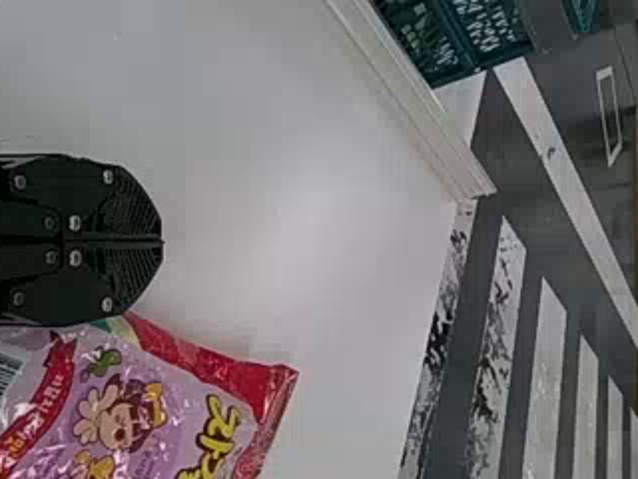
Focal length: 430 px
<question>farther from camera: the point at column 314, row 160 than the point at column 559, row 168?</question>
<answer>No</answer>
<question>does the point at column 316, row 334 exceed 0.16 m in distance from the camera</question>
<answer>Yes</answer>
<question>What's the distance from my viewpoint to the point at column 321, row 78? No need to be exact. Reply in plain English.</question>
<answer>The point at column 321, row 78 has a depth from the camera of 0.4 m.</answer>
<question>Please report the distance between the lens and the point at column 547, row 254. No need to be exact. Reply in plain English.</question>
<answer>Seen from the camera, the point at column 547, row 254 lies at a depth of 3.2 m.</answer>
